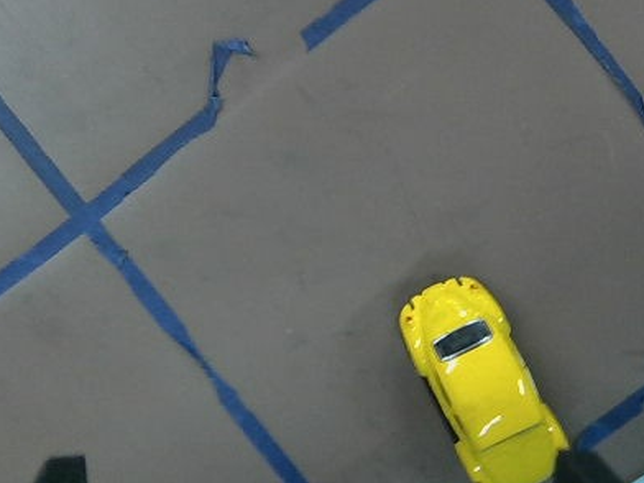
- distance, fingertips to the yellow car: 21 cm
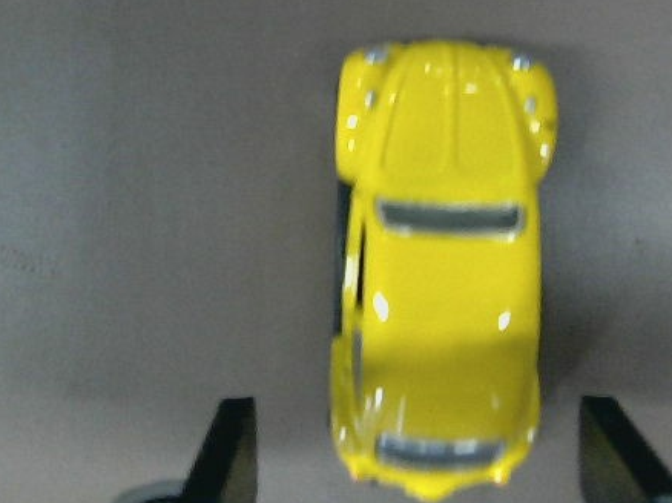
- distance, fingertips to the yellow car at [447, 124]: 7 cm
